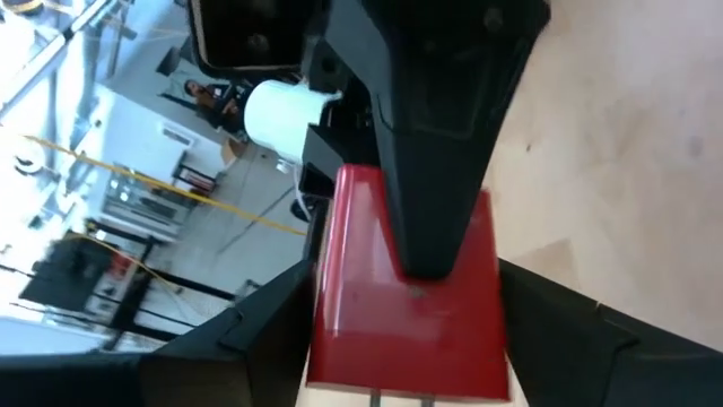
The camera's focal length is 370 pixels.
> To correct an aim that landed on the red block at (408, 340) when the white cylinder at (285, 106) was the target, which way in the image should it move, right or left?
left
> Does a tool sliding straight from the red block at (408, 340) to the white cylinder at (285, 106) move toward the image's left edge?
yes
